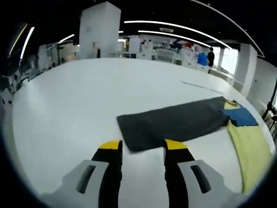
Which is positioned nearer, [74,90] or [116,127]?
[116,127]

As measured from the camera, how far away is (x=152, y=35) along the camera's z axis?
5.220 metres

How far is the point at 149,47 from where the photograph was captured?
2.042 metres

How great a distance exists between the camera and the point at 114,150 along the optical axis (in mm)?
83

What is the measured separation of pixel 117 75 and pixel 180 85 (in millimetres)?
306

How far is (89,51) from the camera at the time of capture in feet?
6.824

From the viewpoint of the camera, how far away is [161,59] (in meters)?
2.067

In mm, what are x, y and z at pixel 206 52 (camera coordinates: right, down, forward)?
(4493, -3463, 4543)

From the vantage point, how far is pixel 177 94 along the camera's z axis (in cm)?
31.0

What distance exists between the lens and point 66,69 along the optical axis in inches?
25.18

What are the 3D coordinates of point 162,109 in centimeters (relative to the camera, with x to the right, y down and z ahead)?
(5.0, 1.9, 22.9)

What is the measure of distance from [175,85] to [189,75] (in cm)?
31.9

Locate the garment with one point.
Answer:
(253, 150)

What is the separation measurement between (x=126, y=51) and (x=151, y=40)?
456.1 cm

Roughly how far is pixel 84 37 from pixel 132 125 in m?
3.168

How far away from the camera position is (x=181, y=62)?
2023mm

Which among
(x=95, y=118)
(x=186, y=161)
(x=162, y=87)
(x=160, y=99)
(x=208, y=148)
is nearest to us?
(x=186, y=161)

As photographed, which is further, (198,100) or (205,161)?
(198,100)
